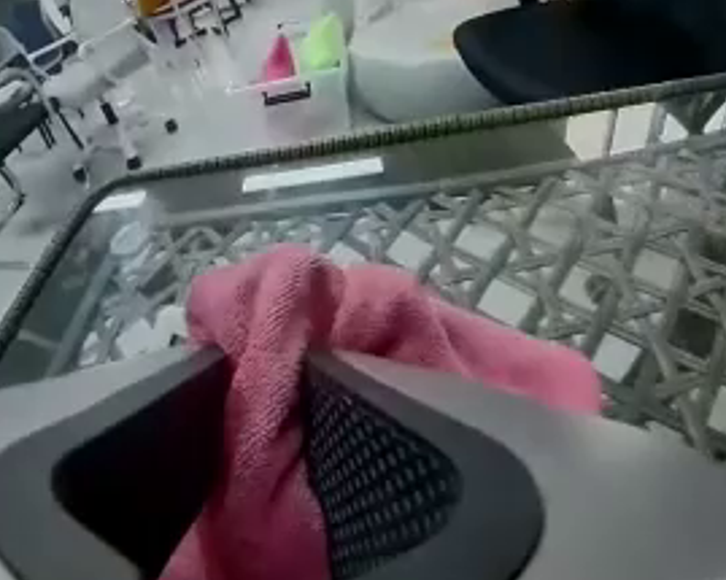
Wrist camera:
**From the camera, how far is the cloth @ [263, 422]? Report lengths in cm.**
10.2 cm

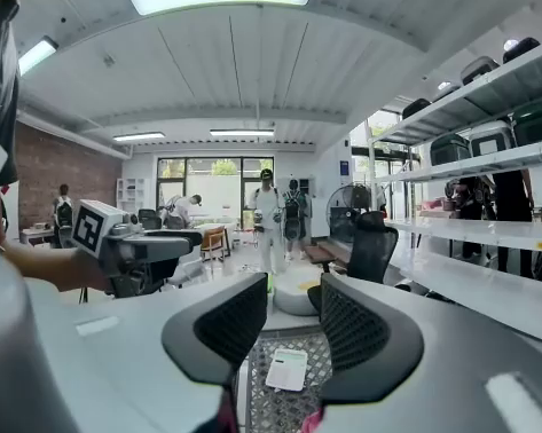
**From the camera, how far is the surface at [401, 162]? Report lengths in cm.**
517.0 cm

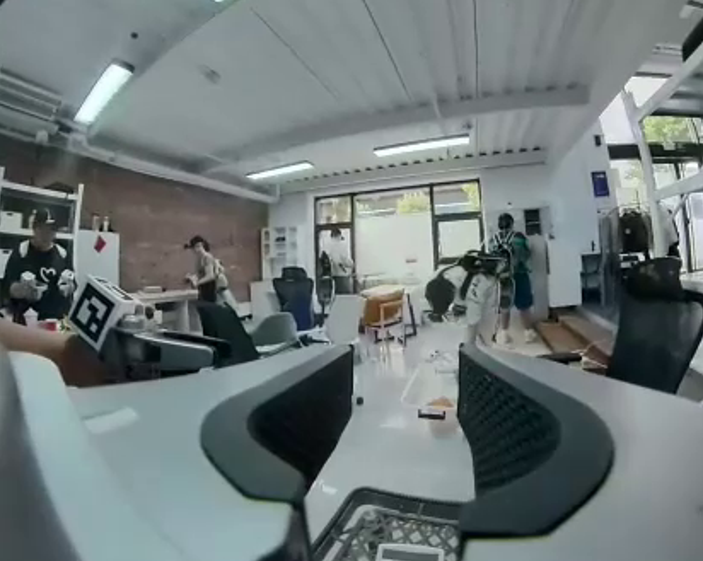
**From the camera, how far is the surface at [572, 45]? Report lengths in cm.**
101.0 cm

